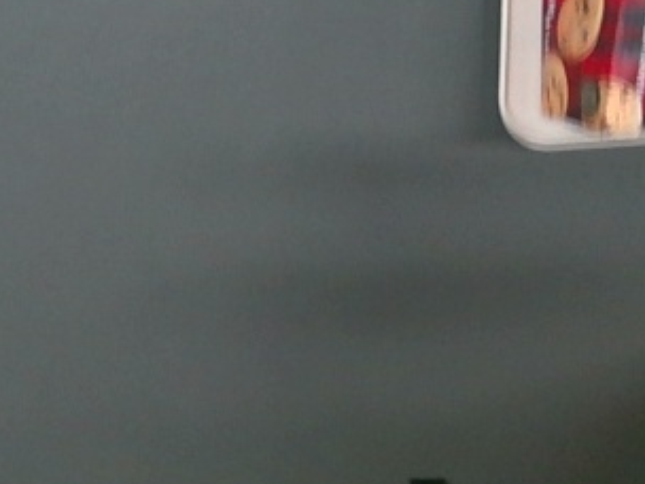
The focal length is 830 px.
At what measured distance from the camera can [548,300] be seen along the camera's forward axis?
2.008 ft

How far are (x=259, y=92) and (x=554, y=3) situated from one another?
19.0 cm

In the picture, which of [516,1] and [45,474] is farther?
[45,474]

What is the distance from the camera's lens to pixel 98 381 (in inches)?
23.37

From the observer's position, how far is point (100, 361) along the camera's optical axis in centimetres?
58.9

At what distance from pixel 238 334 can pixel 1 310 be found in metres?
0.171

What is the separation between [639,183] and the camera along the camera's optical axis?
0.590 meters

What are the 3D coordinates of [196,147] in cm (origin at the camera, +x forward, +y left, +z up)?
(54.6, 8.5, 6.3)

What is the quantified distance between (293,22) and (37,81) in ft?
0.563

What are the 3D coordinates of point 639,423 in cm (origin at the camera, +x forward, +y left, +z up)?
(65.5, -23.6, -13.6)

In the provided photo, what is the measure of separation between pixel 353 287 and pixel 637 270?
201mm

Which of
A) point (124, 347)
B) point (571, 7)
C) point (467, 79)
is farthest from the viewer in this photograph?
point (124, 347)

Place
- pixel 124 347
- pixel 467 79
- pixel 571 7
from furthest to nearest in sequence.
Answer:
pixel 124 347 → pixel 467 79 → pixel 571 7

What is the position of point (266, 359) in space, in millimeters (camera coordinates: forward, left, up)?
(603, 42, -86)

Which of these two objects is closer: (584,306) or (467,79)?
(467,79)

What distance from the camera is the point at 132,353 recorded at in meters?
0.589

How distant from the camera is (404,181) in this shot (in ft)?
1.870

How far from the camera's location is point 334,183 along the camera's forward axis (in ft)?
1.853

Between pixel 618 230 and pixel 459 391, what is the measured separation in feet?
0.528

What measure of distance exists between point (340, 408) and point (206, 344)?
0.369ft

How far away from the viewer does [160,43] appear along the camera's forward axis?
52.0 cm

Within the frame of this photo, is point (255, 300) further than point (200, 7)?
Yes

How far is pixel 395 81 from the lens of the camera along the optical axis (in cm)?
54.7
